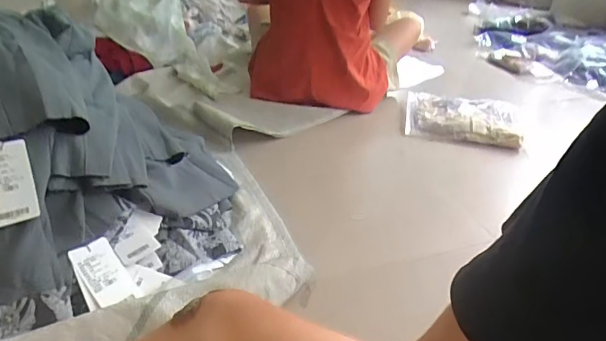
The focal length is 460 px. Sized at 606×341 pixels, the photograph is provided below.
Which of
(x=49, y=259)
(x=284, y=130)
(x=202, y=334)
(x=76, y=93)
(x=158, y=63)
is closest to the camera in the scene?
(x=202, y=334)

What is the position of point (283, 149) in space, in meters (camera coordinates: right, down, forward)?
(-0.056, -0.060, 1.308)

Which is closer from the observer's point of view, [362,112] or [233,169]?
[233,169]

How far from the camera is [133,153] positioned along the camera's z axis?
83.8cm

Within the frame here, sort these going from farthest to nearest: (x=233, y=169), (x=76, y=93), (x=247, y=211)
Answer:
(x=233, y=169) > (x=247, y=211) > (x=76, y=93)

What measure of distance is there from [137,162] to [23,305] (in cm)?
29.1

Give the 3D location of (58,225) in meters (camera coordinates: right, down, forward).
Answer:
(-0.371, 0.084, 0.702)

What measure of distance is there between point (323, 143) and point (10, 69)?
853mm

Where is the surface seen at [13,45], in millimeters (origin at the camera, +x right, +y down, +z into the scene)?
(-481, -207, 768)

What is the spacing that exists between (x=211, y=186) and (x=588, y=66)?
6.147ft

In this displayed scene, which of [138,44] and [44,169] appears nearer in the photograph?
[44,169]

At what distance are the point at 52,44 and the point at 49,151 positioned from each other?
234 millimetres

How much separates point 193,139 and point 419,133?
72.1 centimetres

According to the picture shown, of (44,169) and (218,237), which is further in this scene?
(218,237)

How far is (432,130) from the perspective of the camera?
147.5 centimetres

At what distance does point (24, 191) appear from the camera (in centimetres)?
66.3

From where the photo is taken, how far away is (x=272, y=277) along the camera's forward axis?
2.450 feet

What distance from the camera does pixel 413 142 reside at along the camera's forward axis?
142.1 centimetres

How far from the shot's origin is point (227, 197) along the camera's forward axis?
0.98 meters

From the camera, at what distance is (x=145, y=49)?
1.45 meters

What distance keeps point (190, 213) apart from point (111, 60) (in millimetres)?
751

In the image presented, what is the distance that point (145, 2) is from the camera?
4.628 feet

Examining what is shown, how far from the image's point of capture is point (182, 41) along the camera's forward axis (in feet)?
4.93
